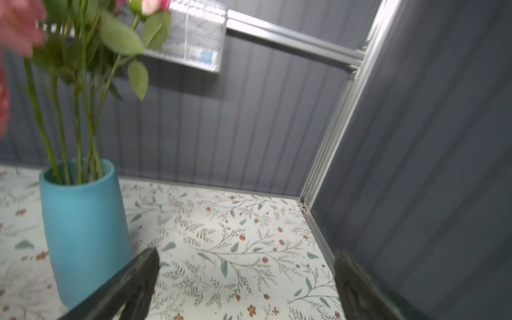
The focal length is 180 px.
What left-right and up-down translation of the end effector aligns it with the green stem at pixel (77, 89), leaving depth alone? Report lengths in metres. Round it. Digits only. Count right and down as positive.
[-0.22, -0.06]

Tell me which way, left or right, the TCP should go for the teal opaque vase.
left

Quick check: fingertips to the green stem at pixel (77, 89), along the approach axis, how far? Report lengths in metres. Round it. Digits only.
0.17

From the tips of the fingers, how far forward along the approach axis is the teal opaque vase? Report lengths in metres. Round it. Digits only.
0.10

